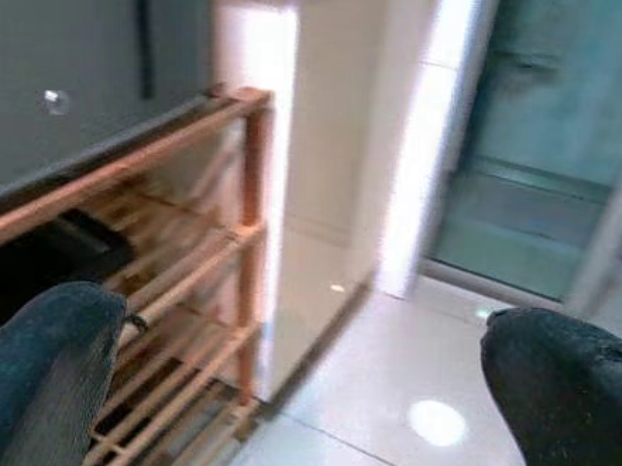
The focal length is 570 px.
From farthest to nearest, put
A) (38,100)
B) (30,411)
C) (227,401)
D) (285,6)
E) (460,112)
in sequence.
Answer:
1. (460,112)
2. (227,401)
3. (285,6)
4. (38,100)
5. (30,411)

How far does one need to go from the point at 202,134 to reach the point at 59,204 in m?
0.210

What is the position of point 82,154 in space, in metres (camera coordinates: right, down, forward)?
(-0.185, -0.063, 0.449)

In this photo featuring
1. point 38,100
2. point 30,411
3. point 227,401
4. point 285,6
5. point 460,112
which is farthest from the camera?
point 460,112

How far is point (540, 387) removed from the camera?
0.279 ft

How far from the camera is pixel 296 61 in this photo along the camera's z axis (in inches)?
26.02

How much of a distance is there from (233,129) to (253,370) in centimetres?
41.9

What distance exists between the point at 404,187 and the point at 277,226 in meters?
0.516

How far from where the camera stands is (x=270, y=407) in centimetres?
99.5

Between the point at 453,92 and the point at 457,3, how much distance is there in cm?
15.3

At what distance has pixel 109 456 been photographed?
0.700 m

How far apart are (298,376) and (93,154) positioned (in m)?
0.696

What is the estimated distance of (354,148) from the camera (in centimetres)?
92.8

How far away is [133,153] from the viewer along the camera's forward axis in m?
0.509

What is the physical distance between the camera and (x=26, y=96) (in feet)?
1.273

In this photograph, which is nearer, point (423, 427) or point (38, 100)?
point (38, 100)

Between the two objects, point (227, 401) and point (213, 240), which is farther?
point (227, 401)

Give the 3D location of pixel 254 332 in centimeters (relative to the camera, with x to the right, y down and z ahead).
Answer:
(-8.8, 15.3, 86.7)

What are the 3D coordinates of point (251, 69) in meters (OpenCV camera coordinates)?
(-0.071, -0.192, 0.681)

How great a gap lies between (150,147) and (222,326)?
1.241 feet

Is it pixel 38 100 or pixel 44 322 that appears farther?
pixel 38 100

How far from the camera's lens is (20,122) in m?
0.389

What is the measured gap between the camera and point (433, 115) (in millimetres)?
1142
